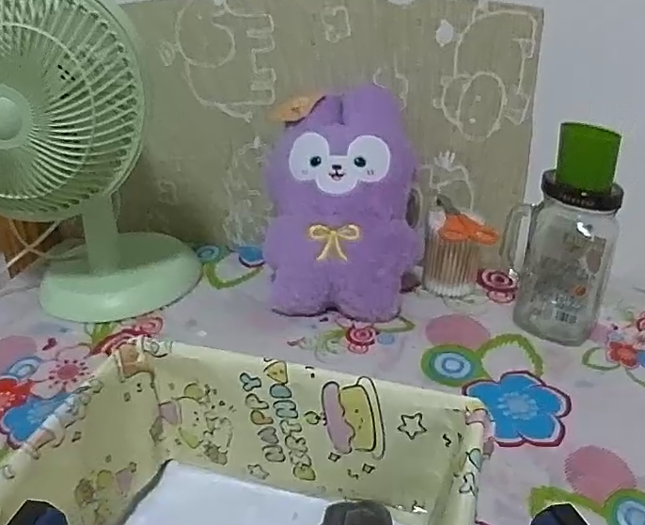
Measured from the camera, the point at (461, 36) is 52.5 cm away.
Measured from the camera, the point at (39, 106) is 38.5 cm away.
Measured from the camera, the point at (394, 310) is 50.9 cm away.
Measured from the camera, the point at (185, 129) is 61.5 cm away.
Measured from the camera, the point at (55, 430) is 24.3 cm away.
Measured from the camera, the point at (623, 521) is 29.8 cm away.
